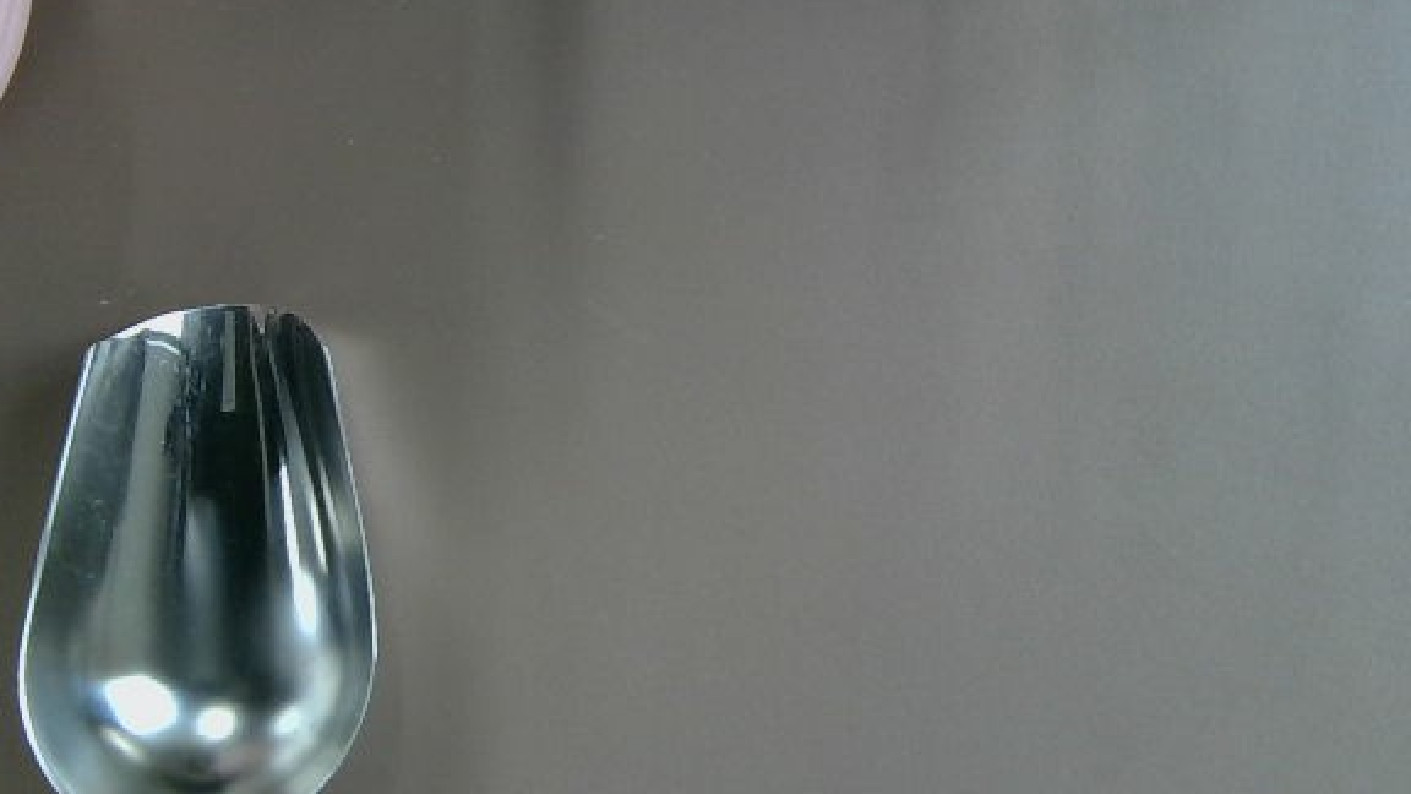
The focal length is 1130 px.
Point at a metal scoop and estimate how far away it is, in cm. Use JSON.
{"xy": [202, 606], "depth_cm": 32.1}
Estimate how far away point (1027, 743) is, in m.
0.348
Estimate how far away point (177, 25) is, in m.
0.339
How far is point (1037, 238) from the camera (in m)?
0.342
